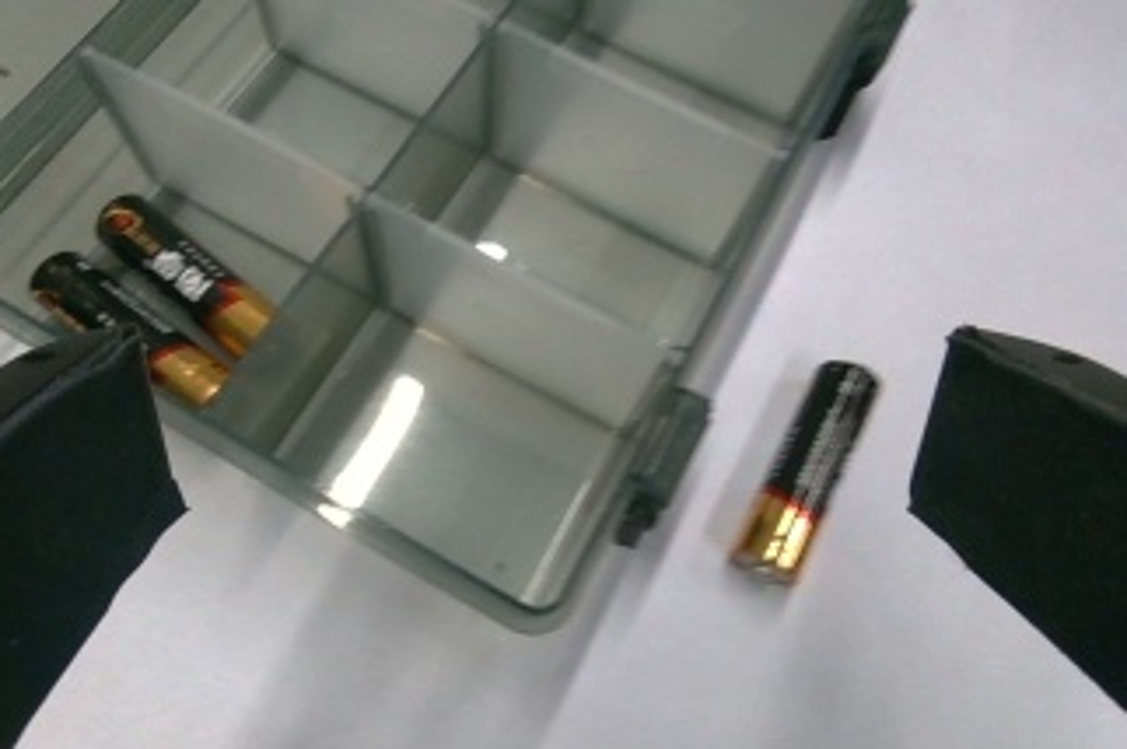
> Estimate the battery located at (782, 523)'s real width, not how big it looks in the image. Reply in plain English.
A gripper closing on the battery located at (782, 523) needs an opening of about 0.013 m.
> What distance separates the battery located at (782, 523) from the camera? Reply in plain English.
Relative to the camera, the battery located at (782, 523) sits at a depth of 0.150 m.
